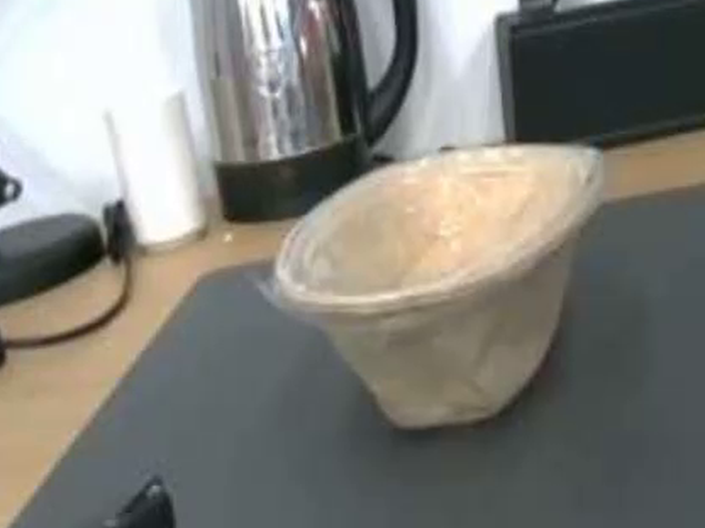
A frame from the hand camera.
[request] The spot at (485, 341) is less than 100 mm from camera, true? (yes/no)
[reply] no
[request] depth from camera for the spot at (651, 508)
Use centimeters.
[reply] Around 24.9 cm.
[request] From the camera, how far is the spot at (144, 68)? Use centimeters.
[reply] I'd estimate 89.3 cm.
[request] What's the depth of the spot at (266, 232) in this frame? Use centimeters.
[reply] Around 70.5 cm.
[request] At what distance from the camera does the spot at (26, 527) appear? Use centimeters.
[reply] Depth: 34.6 cm.
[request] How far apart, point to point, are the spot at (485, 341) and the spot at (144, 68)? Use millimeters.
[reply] That's roughly 678 mm.
